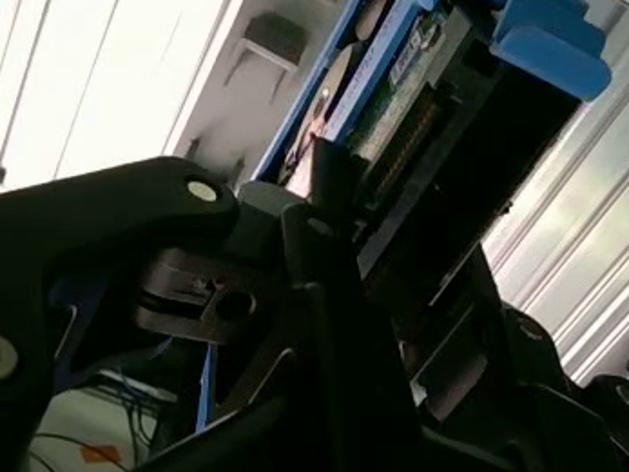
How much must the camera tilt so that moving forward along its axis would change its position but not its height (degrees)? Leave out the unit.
60

